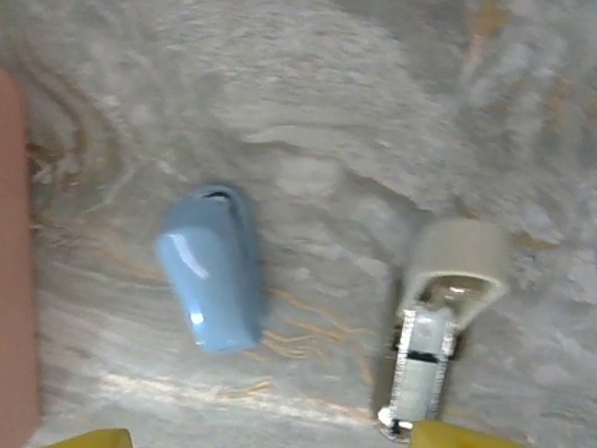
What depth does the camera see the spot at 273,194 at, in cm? Along the camera's viewing axis, the spot at 273,194 is 21.8cm out.
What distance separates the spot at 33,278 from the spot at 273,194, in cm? The spot at 33,278 and the spot at 273,194 are 11.2cm apart.
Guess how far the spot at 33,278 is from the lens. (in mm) The estimated depth of the spot at 33,278 from the camera is 236mm.
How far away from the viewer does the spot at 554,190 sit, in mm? Looking through the camera, the spot at 554,190 is about 206mm away.
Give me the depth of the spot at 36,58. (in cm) The spot at 36,58 sits 22.0cm from the camera.
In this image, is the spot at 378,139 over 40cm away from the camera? no
